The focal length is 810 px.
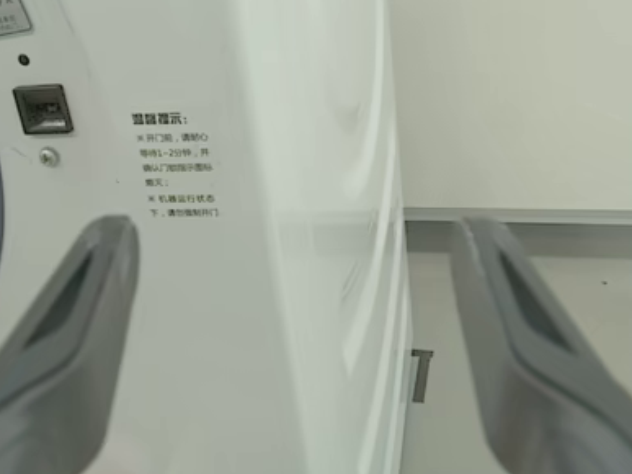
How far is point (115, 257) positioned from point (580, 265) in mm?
887

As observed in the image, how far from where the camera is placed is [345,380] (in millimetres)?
421

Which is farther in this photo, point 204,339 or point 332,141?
point 332,141

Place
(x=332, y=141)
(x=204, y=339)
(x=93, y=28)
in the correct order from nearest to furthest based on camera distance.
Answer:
(x=93, y=28) < (x=204, y=339) < (x=332, y=141)

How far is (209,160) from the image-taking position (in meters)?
0.275

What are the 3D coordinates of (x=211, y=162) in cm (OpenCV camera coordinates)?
(-3.8, -2.7, 27.6)

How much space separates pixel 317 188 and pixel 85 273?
25.9cm

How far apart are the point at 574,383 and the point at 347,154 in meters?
0.356

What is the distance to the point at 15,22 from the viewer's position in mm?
277

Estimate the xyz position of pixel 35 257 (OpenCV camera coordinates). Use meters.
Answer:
(-0.120, 0.008, 0.328)

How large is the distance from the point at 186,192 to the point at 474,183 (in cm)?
62.5

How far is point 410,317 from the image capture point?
2.619ft

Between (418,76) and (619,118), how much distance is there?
202mm

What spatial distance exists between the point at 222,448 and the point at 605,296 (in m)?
0.625

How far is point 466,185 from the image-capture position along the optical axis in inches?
34.38

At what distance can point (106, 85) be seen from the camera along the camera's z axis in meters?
0.266

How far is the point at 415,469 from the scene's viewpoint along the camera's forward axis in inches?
26.99

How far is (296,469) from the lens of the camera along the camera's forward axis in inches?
13.57

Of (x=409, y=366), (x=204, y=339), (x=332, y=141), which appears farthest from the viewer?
(x=409, y=366)

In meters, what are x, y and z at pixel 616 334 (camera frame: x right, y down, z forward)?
(0.292, 0.094, 0.810)

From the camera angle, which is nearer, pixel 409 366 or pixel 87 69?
pixel 87 69

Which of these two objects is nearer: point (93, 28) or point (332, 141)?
point (93, 28)

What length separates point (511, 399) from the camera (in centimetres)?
8.8
